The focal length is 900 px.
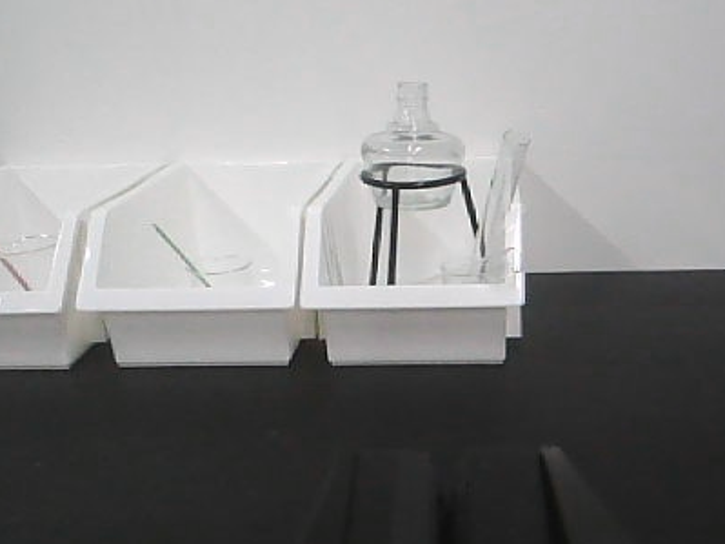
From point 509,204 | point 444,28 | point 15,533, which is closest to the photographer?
point 15,533

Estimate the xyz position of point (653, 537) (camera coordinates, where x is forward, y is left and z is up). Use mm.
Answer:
(431, -143, -131)

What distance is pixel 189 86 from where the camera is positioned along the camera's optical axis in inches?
32.12

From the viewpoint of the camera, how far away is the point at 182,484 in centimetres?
51.4

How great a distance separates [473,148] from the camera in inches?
31.65

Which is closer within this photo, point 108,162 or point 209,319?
point 209,319

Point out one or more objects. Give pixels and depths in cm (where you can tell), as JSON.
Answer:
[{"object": "small glass beaker", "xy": [475, 268]}, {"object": "round glass flask", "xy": [413, 142]}, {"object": "pipette", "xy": [502, 195], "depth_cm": 64.0}]

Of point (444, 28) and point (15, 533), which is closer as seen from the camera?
point (15, 533)

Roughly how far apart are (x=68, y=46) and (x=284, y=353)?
361mm

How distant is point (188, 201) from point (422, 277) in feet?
0.813

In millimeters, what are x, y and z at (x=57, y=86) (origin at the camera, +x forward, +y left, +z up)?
(830, 268, 165)

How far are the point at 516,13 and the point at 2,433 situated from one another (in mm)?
510

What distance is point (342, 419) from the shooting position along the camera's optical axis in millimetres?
574

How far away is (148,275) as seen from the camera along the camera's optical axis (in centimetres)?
72.9

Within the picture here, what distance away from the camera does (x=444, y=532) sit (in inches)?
3.72

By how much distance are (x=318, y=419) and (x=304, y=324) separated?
0.118 meters

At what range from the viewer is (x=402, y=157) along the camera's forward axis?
0.652 meters

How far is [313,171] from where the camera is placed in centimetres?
81.9
